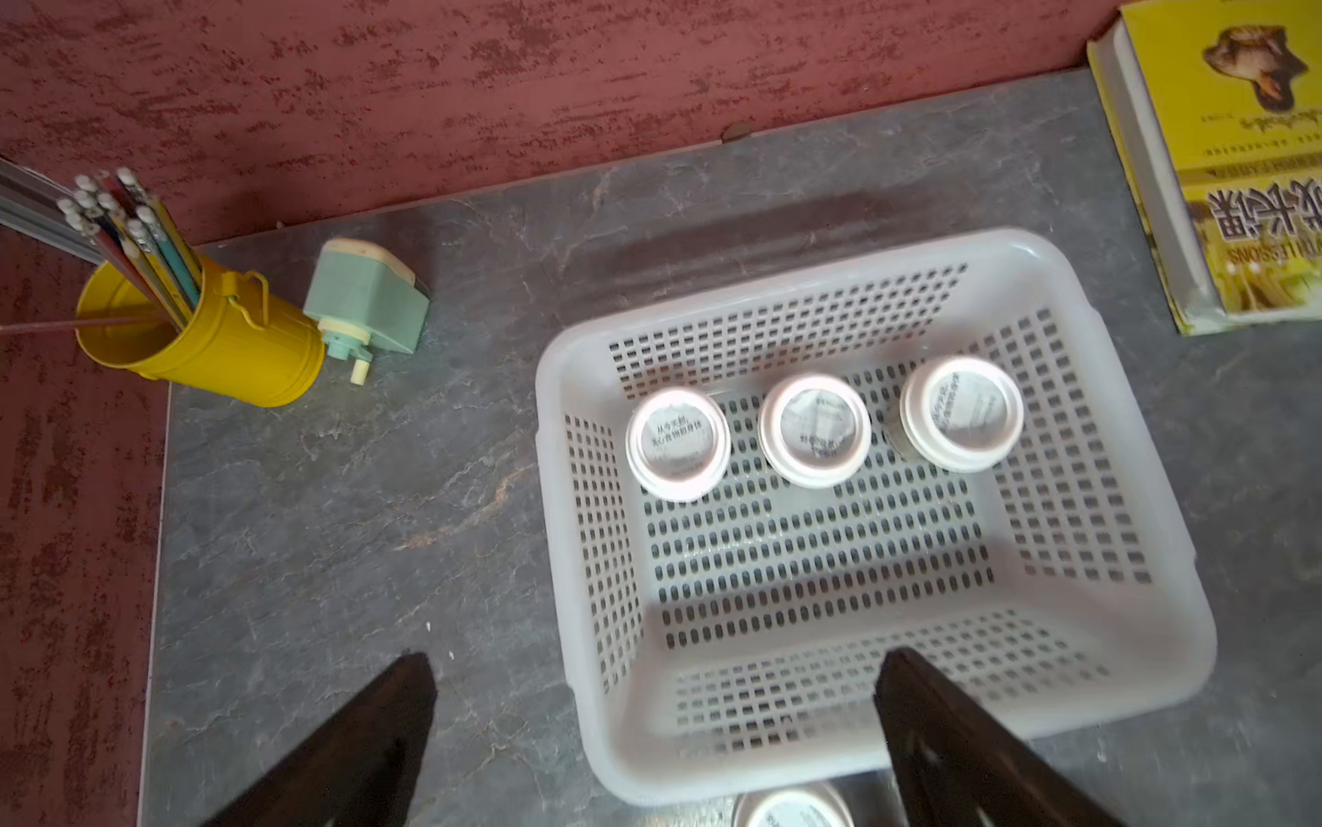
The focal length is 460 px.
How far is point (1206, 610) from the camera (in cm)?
24.8
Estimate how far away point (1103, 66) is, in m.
0.42
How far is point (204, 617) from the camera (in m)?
0.39
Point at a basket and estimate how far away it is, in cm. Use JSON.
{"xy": [737, 604], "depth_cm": 36.5}
